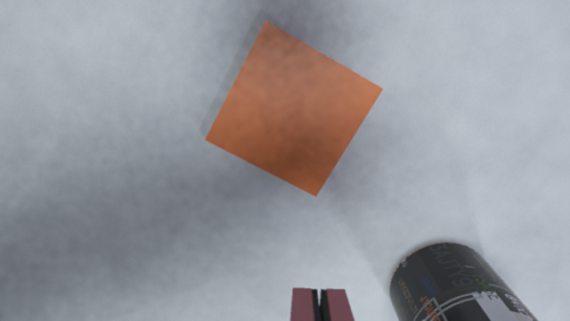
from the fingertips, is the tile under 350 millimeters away yes
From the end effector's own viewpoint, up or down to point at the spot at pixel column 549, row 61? up
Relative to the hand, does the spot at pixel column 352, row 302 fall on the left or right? right
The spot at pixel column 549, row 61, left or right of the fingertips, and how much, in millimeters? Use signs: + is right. 153
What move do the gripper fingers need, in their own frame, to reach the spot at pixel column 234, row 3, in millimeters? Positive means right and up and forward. -40, 88, 161
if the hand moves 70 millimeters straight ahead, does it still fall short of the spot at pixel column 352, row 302 yes
